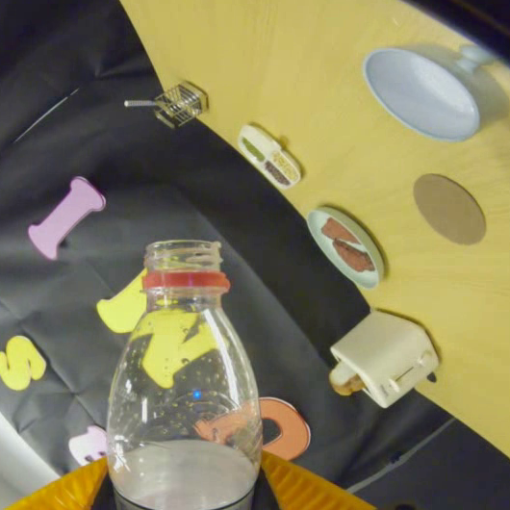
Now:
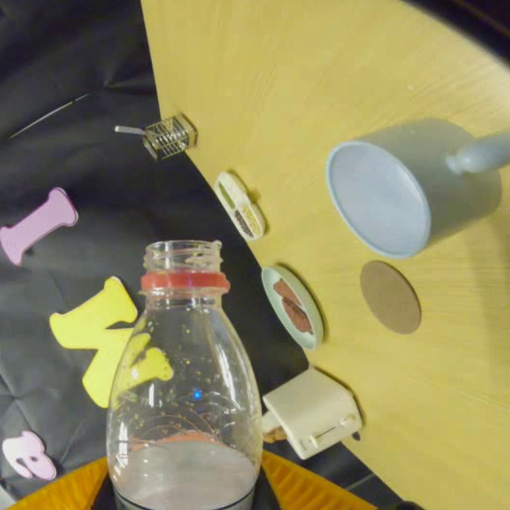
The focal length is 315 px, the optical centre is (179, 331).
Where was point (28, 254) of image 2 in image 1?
[62, 247]
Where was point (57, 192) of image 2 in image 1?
[78, 181]
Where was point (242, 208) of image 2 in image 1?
[273, 157]
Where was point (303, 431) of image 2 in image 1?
[382, 376]
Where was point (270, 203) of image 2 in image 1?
[301, 145]
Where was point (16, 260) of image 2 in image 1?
[52, 255]
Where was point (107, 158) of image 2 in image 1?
[119, 140]
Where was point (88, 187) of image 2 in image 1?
[108, 170]
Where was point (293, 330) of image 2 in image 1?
[349, 272]
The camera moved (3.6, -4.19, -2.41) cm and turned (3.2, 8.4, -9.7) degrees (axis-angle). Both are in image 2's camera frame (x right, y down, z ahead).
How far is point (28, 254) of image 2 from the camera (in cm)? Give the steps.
Match in image 1: (62, 247)
Lens distortion: too large to triangulate
Depth by eye ≈ 90.5 cm
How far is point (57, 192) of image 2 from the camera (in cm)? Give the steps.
Match in image 1: (78, 181)
Lens distortion: too large to triangulate
Depth by eye ≈ 84.7 cm
